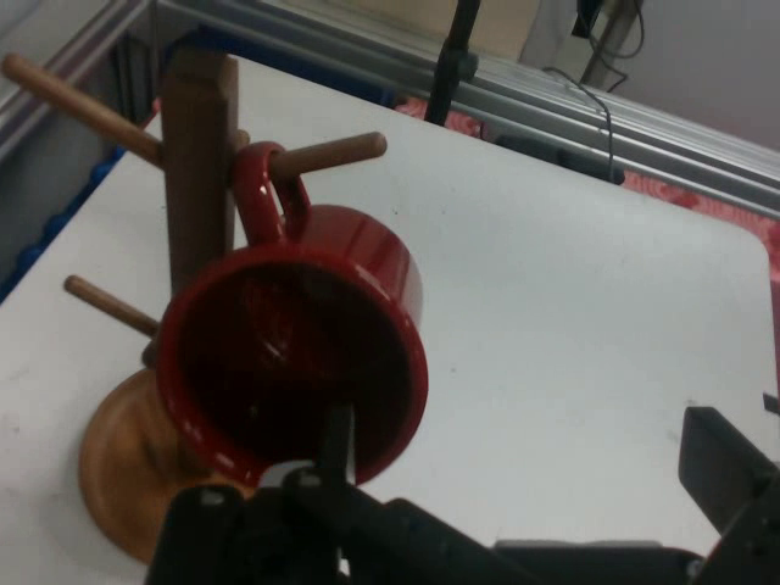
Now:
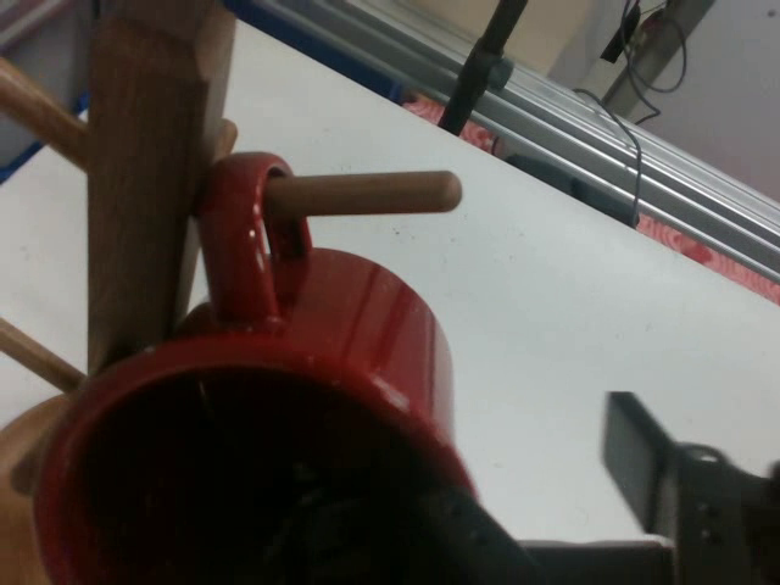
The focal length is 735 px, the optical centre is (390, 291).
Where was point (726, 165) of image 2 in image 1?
[699, 114]
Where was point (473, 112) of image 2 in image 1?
[453, 103]
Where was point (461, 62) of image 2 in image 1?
[435, 61]
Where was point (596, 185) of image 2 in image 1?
[577, 151]
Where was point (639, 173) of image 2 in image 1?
[610, 133]
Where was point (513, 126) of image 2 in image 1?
[493, 109]
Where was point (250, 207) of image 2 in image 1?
[261, 174]
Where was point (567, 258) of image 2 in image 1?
[546, 214]
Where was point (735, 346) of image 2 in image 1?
[703, 267]
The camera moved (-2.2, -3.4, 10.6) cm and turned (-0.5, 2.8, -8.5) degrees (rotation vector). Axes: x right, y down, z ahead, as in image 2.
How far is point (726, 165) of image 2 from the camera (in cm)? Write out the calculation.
Same point in image 1: (699, 114)
Lens distortion: small
With the camera's turn undone = (699, 114) rotated by (0.5, -2.8, 8.5) degrees = (681, 155)
Parallax in x = 681 − 726 = -45 px
Pixels from centre = 681 − 390 = 291 px
Depth = (focal length × move right − pixels from centre × move ahead) / parallax = (735 × (-2.2) − 291 × 10.6) / (-45) = (-1617 − 3084.6) / (-45) = -4701.6 / (-45) = 104.5 cm
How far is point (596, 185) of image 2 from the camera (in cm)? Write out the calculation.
Same point in image 1: (577, 151)
Lens distortion: small
With the camera's turn undone = (577, 151) rotated by (0.5, -2.8, 8.5) degrees = (558, 172)
Parallax in x = 558 − 596 = -38 px
Pixels from centre = 558 − 390 = 168 px
Depth = (focal length × move right − pixels from centre × move ahead) / parallax = (735 × (-2.2) − 168 × 10.6) / (-38) = (-1617 − 1780.8) / (-38) = -3397.8 / (-38) = 89.4 cm
